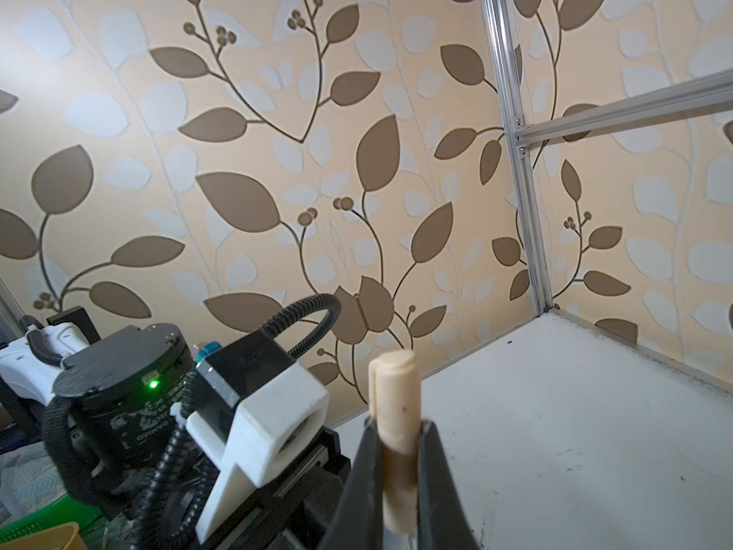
Quick one: the spot at pixel (652, 405) nearer the lens than the tan cap @ (394, 381)? Reply YES or NO.
Answer:
NO
In terms of distance to the camera, which is greater: the spot at pixel (406, 469) or the spot at pixel (710, 63)?
Answer:
Between the spot at pixel (406, 469) and the spot at pixel (710, 63), the more distant from the lens is the spot at pixel (710, 63).
The spot at pixel (253, 392) is how far from the camera?
Answer:
The distance from the camera to the spot at pixel (253, 392) is 12.3 cm.
What is the distance between the camera and the spot at pixel (328, 94)?
Answer:
The spot at pixel (328, 94) appears at a camera distance of 60.7 cm.
Looking at this photo, would you say the spot at pixel (109, 147) is nearer to the camera than the spot at pixel (531, 175)? Reply YES or NO.
Answer:
YES
